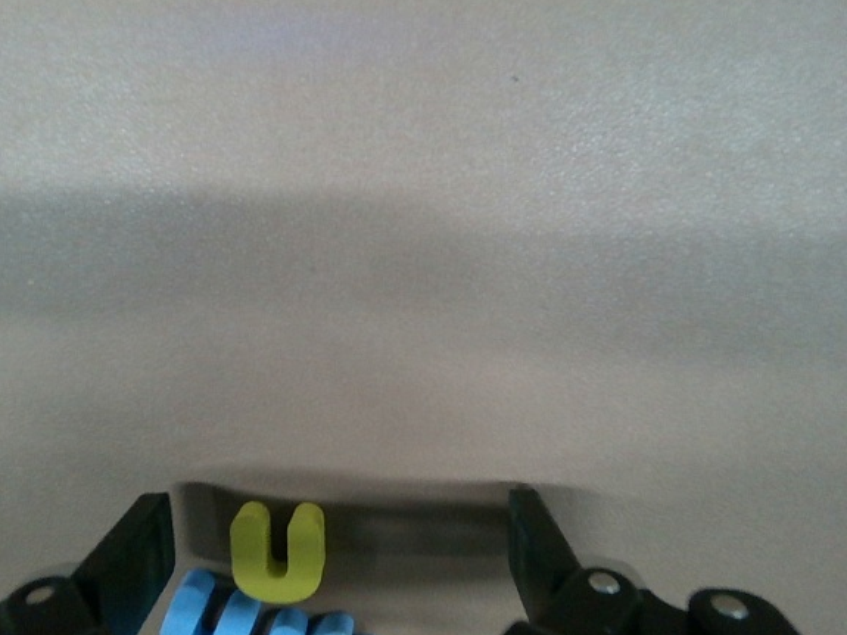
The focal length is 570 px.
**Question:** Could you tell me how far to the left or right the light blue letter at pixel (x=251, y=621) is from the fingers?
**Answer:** I'd say 0.023 m left.

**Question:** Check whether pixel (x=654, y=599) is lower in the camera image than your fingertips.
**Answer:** Yes.

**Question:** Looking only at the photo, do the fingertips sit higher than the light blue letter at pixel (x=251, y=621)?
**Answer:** Yes.

